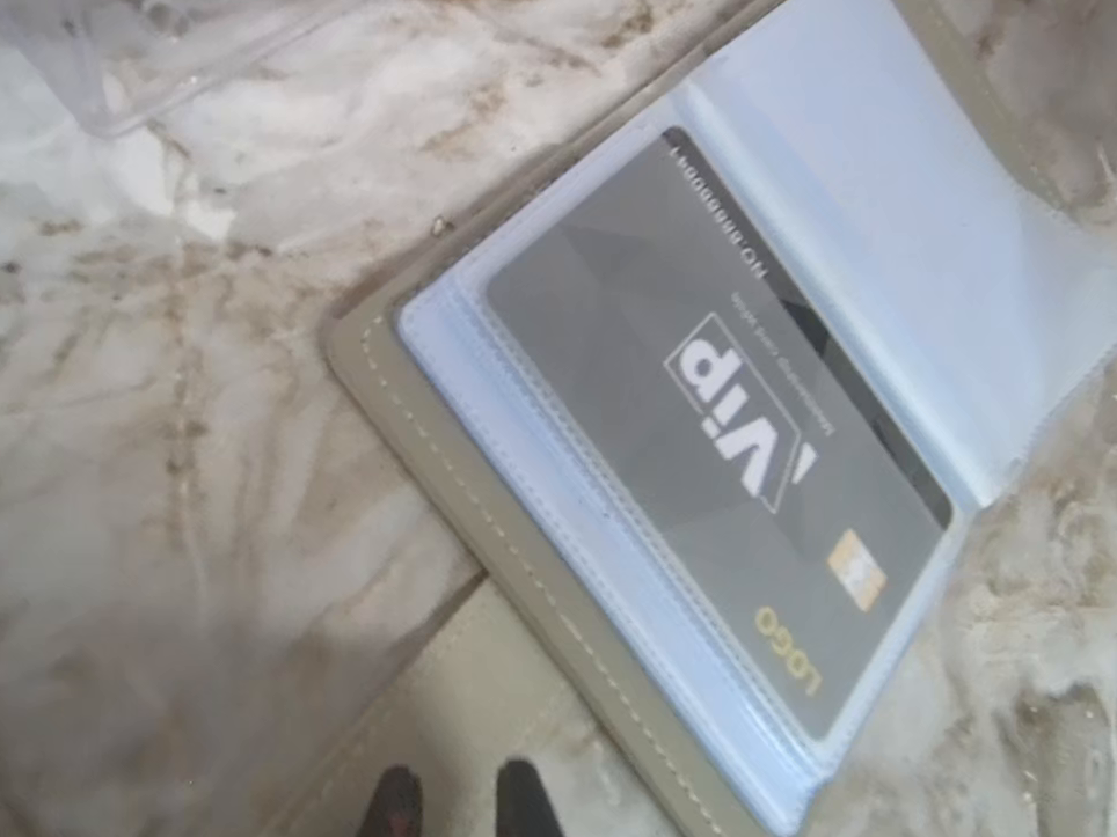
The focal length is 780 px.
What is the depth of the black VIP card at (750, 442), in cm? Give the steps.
Physical size ≈ 8.7 cm
Edges: (577, 205), (887, 629)
Size in pixels = √((887 − 577)² + (629 − 205)²) = 525 px
Depth = focal length × physical size ÷ size in pixels = 780 × 8.7 ÷ 525 = 12.9 cm
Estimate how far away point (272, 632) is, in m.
0.102
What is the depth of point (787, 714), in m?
0.123
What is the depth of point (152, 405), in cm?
10.4
